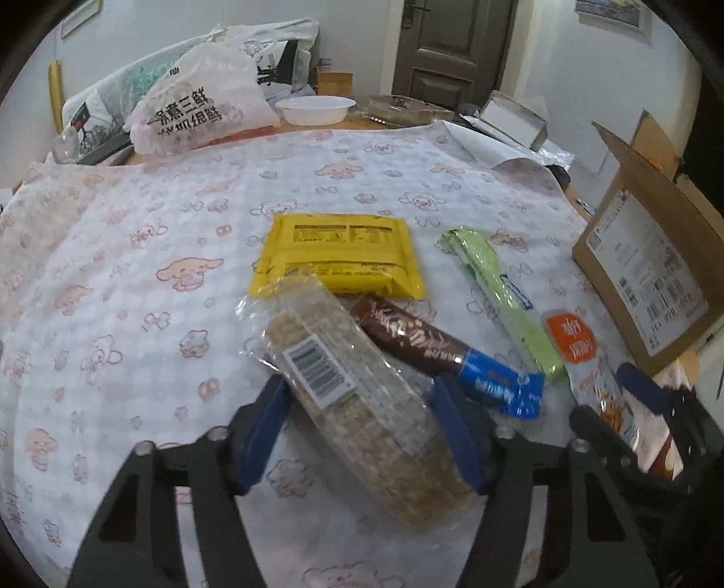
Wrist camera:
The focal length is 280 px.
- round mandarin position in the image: Not in this picture.
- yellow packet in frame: Y.
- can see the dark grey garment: N.
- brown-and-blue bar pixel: (444, 358)
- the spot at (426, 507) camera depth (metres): 0.09
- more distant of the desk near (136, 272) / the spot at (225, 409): desk near (136, 272)
